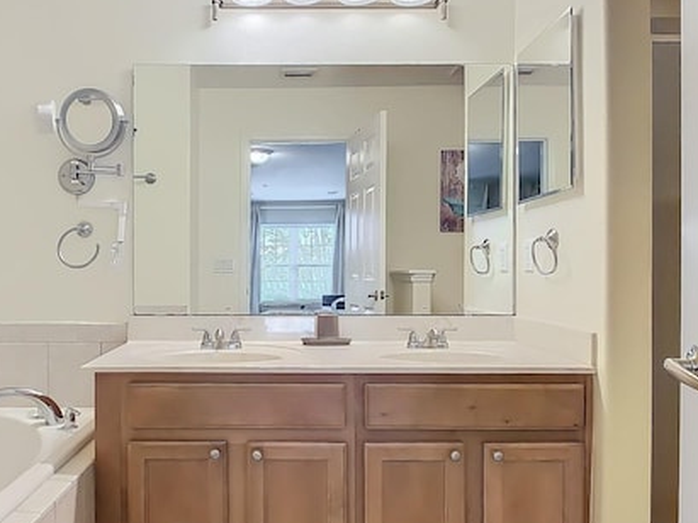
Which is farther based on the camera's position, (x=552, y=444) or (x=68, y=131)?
(x=68, y=131)

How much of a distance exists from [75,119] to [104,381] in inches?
42.7

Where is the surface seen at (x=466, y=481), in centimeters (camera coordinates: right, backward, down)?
(35, -206, 66)

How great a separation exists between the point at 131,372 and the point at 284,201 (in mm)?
921

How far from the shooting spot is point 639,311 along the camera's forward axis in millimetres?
2039

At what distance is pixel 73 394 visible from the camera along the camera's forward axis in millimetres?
2510

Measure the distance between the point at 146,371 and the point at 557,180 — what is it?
145cm

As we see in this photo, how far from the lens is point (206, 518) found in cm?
198

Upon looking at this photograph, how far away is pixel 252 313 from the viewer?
257 centimetres

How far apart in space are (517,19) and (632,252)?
1.11 m

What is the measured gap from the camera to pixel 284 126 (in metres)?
2.61

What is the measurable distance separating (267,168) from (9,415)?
129 centimetres

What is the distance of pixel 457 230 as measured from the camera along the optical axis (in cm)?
268

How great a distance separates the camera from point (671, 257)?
261cm

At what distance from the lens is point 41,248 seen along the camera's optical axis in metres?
2.51

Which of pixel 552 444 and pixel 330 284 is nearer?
pixel 552 444

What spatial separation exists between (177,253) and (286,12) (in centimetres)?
101

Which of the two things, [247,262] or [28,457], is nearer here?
[28,457]

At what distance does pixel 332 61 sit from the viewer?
8.64ft

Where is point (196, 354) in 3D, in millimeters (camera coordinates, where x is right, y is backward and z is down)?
(-538, -2348, 325)

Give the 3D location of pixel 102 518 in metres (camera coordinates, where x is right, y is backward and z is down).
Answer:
(-0.73, -1.95, 0.77)
